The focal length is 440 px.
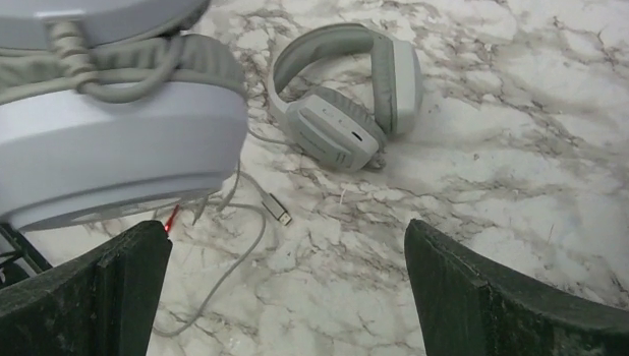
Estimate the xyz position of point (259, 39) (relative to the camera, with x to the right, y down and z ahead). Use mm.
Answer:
(-87, -217, 685)

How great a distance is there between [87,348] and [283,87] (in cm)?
50.7

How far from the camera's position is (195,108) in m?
0.127

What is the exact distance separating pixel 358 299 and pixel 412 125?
0.202 m

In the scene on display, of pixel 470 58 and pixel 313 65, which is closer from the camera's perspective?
pixel 470 58

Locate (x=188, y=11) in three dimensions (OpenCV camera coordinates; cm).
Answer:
(-3.7, -4.8, 12.6)

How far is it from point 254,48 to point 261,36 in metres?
0.023

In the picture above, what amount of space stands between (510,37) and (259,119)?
1.128 ft

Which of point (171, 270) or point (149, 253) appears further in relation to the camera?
point (171, 270)

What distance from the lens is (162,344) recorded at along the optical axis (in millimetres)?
542

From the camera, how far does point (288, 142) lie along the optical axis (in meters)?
0.595

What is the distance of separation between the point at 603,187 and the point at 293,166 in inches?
13.60

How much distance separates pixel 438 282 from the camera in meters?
0.114

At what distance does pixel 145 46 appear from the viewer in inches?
4.70

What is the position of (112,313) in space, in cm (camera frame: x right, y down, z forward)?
(-4.9, 3.3, 10.4)

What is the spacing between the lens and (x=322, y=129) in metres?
0.488

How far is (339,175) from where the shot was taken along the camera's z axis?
21.81 inches

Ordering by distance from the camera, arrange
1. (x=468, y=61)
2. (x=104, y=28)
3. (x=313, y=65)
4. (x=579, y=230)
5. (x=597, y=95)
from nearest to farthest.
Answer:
1. (x=104, y=28)
2. (x=579, y=230)
3. (x=597, y=95)
4. (x=468, y=61)
5. (x=313, y=65)

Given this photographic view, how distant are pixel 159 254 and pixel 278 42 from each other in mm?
580

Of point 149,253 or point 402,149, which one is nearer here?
point 149,253

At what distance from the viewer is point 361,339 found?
1.556 feet

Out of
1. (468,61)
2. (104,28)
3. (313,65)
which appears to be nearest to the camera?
(104,28)

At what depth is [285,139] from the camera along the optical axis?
60.0 centimetres
